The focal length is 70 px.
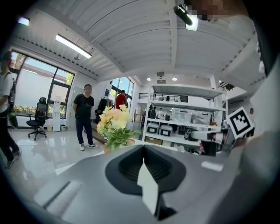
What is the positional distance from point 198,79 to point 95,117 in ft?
28.46

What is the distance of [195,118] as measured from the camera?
49.57 inches

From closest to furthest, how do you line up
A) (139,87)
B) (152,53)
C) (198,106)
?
(198,106) < (152,53) < (139,87)

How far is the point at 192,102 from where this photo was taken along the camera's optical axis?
5.92 m

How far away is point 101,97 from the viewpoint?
3.59 m

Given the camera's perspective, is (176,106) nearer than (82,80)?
Yes

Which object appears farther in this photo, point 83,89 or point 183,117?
point 83,89

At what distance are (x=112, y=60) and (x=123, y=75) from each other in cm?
80.6

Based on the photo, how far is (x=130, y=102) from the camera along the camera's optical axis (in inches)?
272.60

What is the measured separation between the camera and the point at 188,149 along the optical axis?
1.46 m

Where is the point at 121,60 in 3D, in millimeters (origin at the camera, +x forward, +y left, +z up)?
(1937, 678, 1852)

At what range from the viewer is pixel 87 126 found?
1.36 m

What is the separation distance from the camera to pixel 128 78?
618.0 centimetres

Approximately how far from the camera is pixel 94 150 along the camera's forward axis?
1.39 metres

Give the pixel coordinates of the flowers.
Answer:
(114, 124)

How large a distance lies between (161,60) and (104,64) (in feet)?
7.23

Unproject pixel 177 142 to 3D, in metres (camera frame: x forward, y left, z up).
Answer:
(1.223, -0.780, -0.640)

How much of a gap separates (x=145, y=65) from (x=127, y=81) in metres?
4.52
